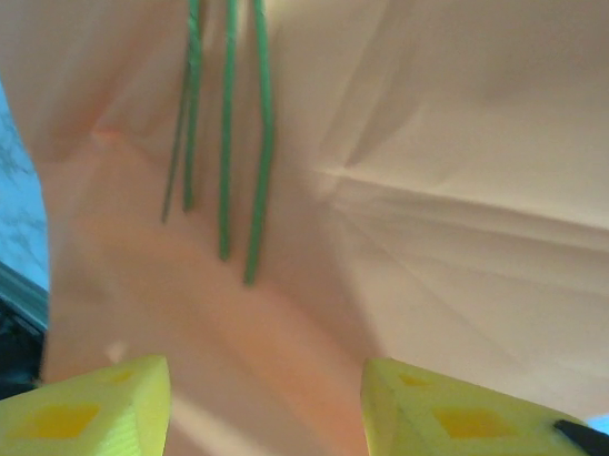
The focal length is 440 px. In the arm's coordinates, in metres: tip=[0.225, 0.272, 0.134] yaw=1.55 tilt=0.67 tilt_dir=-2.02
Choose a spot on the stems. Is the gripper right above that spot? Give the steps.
Stems: at (230, 107)
Where the gripper would land: (430, 256)
Error right in the image: about -0.109 m
Error up in the image: about 0.067 m
Image right, in the arm's axes = (cos(yaw), sin(yaw)) = (cos(1.55), sin(1.55)) = (0.021, 1.000)
Image up, in the arm's axes = (-sin(yaw), cos(yaw)) = (-1.000, 0.021)
Move = error right * image right + error up * image up = -0.109 * (0.021, 1.000) + 0.067 * (-1.000, 0.021) = (-0.069, -0.108) m
Target = tip + move = (0.225, 0.272) + (-0.069, -0.108) = (0.156, 0.164) m
Distance to move = sqrt((-0.069)^2 + (-0.108)^2) = 0.128 m
Lined up (within 0.02 m)? 0.128 >= 0.02, so no
